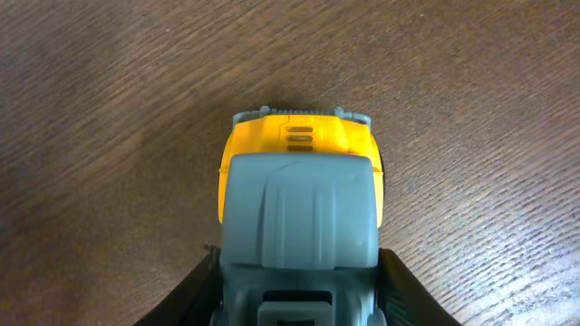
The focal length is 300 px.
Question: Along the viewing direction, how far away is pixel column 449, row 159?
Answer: Around 13.9 centimeters

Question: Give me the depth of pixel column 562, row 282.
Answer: Around 13.6 centimeters

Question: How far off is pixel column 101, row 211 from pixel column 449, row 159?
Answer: Around 17.1 centimeters

